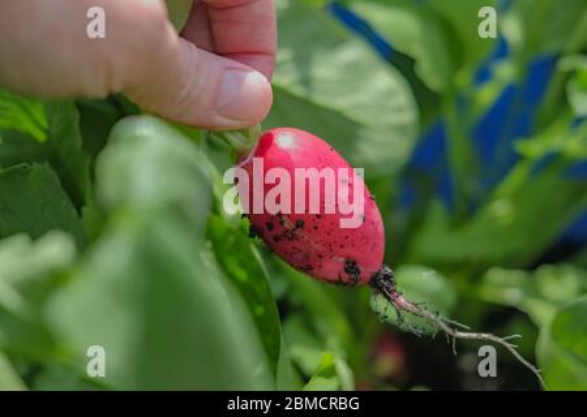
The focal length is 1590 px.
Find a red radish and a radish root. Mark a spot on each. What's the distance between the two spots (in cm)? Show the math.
Red radish: at (324, 222), depth ≈ 33.8 cm
Radish root: at (438, 321), depth ≈ 34.9 cm
Offset in the image plane ≈ 3.4 cm
Depth offset = 34.9 − 33.8 = 1.1 cm
Distance = √(offset in the image plane² + depth offset²) = √(3.4² + 1.1²) = 3.6 cm
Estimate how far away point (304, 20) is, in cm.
47.2
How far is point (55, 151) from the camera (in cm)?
38.2
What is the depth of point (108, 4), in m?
0.29
